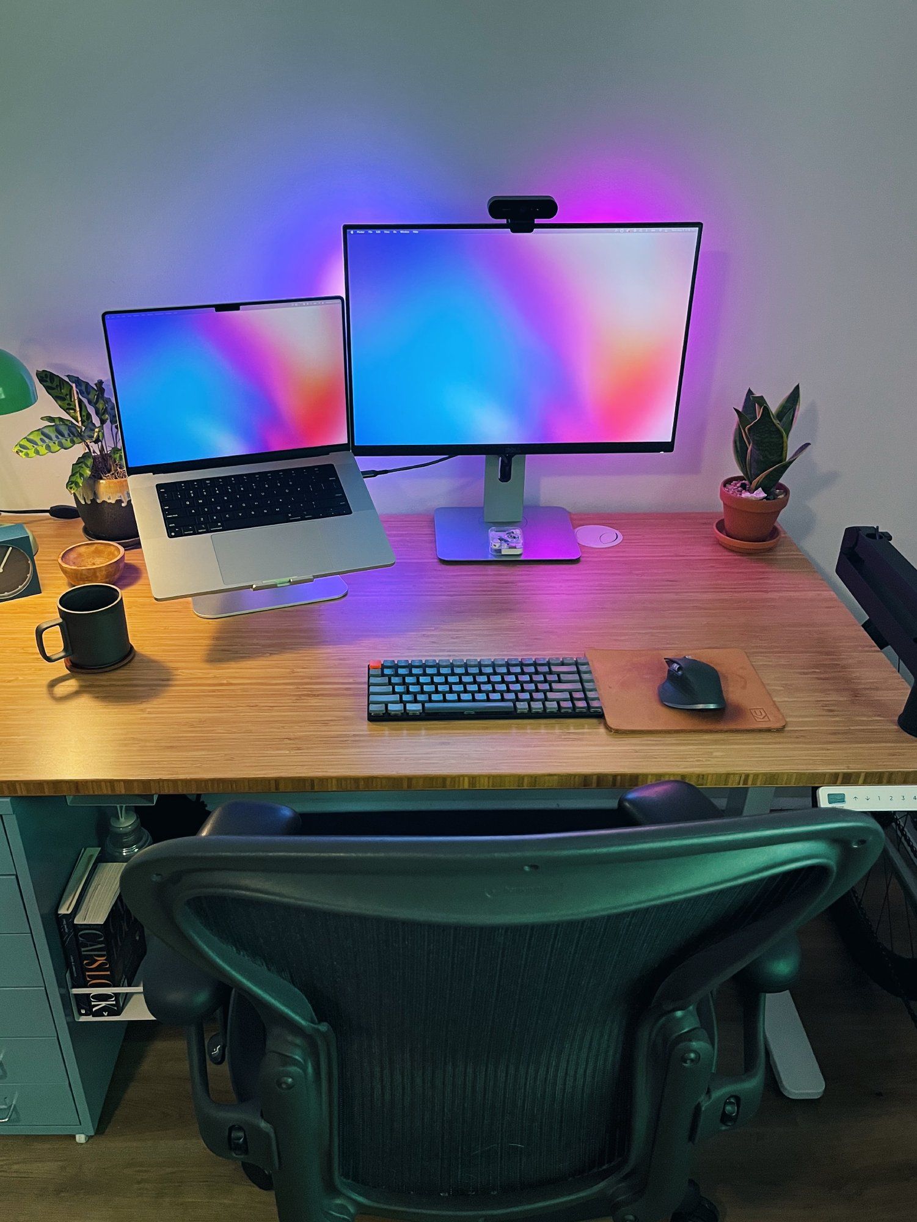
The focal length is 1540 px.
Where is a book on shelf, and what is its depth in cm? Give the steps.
Pixel: (103, 941)
Opposite edges: (97, 849), (103, 1017)
Size in pixels = √((103 − 97)² + (1017 − 849)²) = 168 px
Actual size ≈ 23.0 cm
Depth = focal length × actual size / size in pixels = 1540 × 23.0 / 168 = 210.8 cm
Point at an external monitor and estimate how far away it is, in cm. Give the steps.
Pixel: (517, 352)
Opposite edges: (351, 381), (688, 322)
Size in pixels = √((688 − 351)² + (381 − 322)²) = 342 px
Actual size ≈ 50.0 cm
Depth = focal length × actual size / size in pixels = 1540 × 50.0 / 342 = 225.1 cm
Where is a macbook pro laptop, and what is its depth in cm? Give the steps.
Pixel: (240, 446)
Opposite edges: (193, 307), (294, 600)
Size in pixels = √((294 − 193)² + (600 − 307)²) = 310 px
Actual size ≈ 44.7 cm
Depth = focal length × actual size / size in pixels = 1540 × 44.7 / 310 = 222.1 cm
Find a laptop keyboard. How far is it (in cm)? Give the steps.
Pixel: (252, 500)
Opposite edges: (162, 507), (343, 490)
Size in pixels = √((343 − 162)² + (507 − 490)²) = 182 px
Actual size ≈ 26.5 cm
Depth = focal length × actual size / size in pixels = 1540 × 26.5 / 182 = 224.2 cm
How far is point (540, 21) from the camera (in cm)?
217.4
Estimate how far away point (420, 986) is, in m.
1.537
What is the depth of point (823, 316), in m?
2.400
